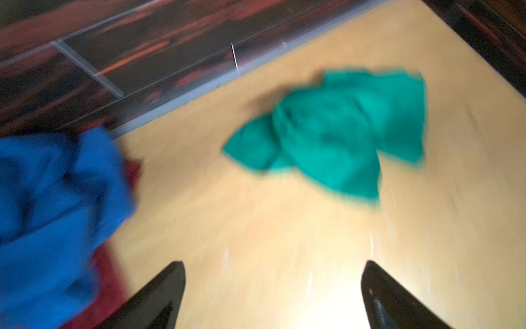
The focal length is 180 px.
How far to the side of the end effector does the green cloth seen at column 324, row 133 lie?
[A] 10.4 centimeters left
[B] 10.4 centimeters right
[B] 10.4 centimeters right
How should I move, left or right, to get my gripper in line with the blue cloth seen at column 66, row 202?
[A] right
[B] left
[B] left
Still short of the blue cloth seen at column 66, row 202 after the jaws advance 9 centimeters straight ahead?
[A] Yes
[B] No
[A] Yes
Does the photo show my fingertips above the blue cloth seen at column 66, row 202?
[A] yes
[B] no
[B] no
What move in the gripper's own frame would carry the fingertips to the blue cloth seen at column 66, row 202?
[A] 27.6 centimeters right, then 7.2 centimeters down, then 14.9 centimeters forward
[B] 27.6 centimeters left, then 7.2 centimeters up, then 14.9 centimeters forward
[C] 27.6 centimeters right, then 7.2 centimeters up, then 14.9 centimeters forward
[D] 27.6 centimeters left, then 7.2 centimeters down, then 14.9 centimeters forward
[D] 27.6 centimeters left, then 7.2 centimeters down, then 14.9 centimeters forward
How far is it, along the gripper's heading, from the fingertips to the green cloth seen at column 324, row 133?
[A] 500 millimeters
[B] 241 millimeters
[B] 241 millimeters
